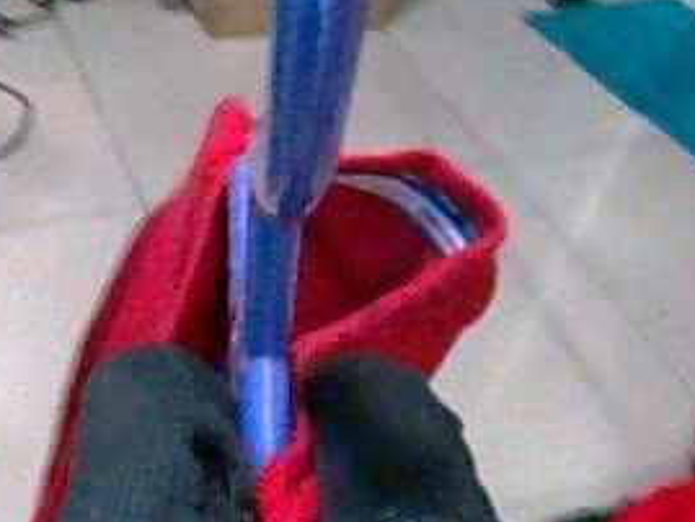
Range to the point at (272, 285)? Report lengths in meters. 0.089 m
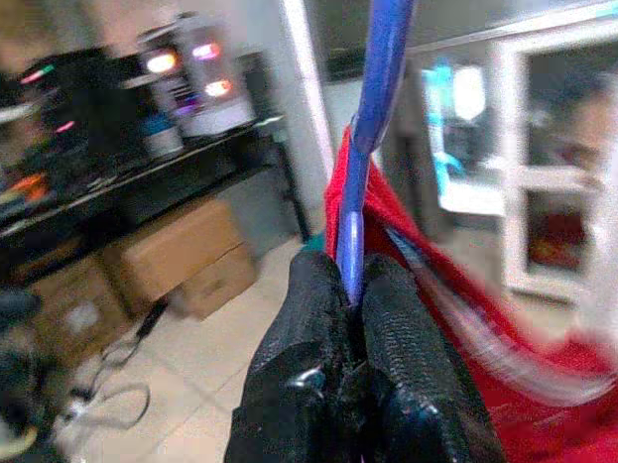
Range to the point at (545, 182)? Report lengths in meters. 1.028 m
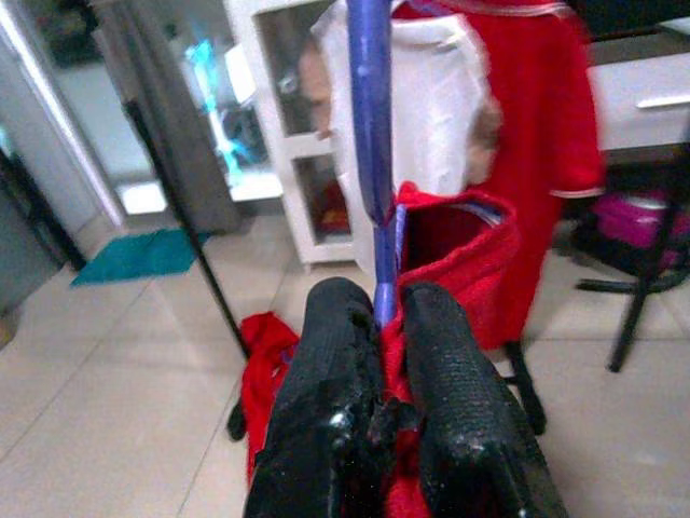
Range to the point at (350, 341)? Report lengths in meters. 0.070 m
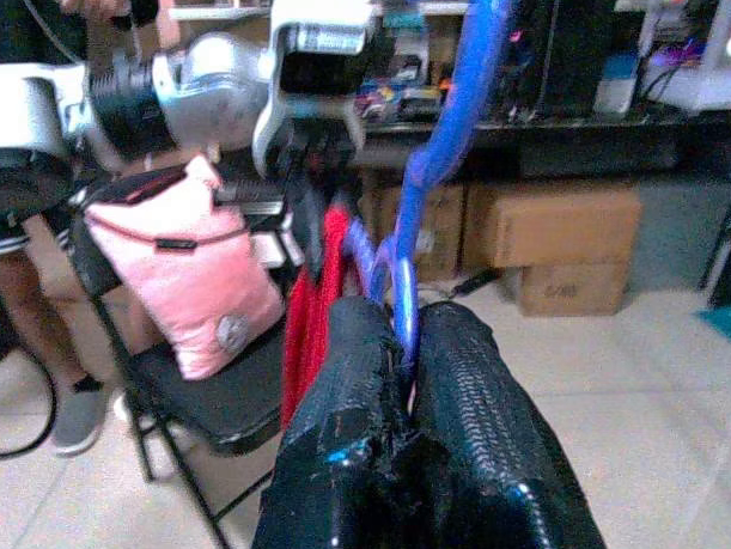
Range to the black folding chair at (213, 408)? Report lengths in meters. 0.859 m
